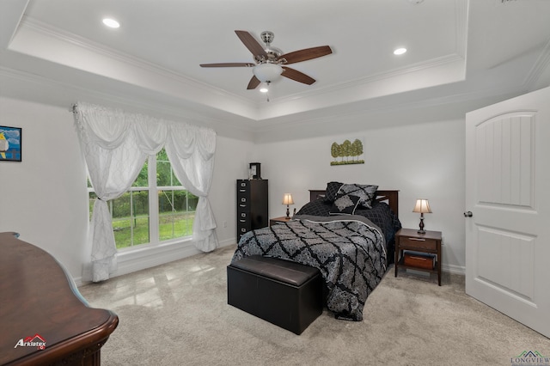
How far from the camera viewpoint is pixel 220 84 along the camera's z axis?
385 centimetres

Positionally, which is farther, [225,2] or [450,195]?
[450,195]

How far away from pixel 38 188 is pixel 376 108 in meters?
4.59

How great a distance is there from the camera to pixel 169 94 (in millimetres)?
3443

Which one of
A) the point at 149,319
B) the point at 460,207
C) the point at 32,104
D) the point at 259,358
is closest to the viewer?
the point at 259,358

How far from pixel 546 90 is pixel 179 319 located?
377 centimetres

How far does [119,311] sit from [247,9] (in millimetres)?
3056

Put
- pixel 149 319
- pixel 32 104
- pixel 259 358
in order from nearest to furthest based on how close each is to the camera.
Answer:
pixel 259 358 < pixel 149 319 < pixel 32 104

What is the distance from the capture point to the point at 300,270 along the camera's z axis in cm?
239

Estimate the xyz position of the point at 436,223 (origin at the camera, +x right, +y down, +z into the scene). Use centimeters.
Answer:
(231, 59, 369)

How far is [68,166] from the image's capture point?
3086mm

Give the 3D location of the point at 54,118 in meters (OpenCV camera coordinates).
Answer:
(-2.56, -0.74, 2.99)

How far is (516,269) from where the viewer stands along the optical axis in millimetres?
2320

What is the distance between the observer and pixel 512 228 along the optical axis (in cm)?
235

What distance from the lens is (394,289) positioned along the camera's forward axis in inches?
117

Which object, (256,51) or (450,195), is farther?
(450,195)

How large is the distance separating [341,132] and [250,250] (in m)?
2.72

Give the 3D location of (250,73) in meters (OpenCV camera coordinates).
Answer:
(-0.33, -1.47, 3.45)

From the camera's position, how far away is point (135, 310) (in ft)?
8.43

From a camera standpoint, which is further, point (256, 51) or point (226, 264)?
point (226, 264)

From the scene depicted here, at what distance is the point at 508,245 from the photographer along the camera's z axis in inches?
94.3

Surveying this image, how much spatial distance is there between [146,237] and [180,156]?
4.42 ft

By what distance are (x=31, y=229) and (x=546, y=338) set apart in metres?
4.97
